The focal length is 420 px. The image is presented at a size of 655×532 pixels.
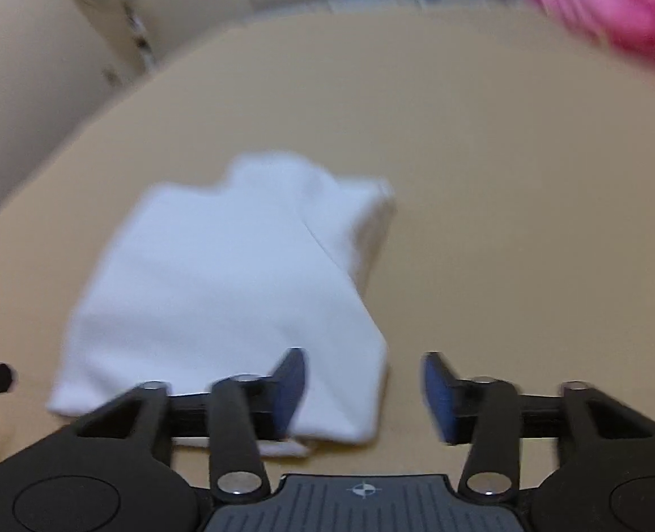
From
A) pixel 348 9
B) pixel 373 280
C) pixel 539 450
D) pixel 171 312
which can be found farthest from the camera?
pixel 348 9

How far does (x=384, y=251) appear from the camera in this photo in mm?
361

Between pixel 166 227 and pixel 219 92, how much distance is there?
1.781 ft

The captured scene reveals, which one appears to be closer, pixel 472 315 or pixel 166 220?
pixel 472 315

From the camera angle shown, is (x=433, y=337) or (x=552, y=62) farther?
(x=552, y=62)

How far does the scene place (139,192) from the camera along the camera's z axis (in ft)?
1.742

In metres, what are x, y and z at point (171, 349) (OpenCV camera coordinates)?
(-0.106, 0.056, 0.270)

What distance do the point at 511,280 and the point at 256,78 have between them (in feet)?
2.324

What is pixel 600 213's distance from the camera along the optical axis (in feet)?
1.153

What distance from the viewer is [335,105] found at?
627 mm

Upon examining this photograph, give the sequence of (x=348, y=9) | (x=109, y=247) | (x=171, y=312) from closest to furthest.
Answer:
(x=171, y=312), (x=109, y=247), (x=348, y=9)

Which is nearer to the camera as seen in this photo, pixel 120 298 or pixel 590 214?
pixel 120 298

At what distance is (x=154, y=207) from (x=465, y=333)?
30.3 centimetres

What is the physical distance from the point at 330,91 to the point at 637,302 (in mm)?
571

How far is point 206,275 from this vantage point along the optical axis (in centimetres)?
29.6

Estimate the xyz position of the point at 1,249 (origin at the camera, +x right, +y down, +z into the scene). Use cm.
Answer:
(-50.7, -2.4, 51.4)

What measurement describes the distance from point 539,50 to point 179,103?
2.540ft

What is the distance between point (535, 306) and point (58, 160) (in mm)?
878

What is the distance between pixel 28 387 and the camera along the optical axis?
1.018 feet

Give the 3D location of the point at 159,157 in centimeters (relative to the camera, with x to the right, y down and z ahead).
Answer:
(-26.0, -16.4, 60.2)

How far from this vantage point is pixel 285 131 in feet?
1.902

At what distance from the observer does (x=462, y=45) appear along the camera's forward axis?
812 millimetres

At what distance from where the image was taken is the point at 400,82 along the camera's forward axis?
0.662 m
